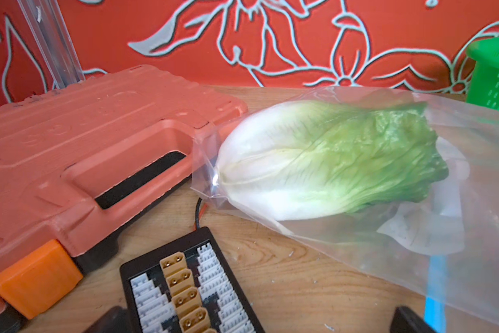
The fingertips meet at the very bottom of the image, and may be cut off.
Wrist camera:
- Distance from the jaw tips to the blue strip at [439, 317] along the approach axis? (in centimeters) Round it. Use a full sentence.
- Measured along the approach axis, the fingertips are short of the blue strip at [439, 317] by 6 centimeters.
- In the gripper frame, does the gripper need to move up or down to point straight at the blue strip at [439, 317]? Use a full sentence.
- In the end effector's frame, the vertical direction toward the blue strip at [439, 317] is down.
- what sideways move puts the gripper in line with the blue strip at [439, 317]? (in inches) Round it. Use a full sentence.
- Measured sideways from the fingers, the position of the blue strip at [439, 317] is 5 inches to the right.
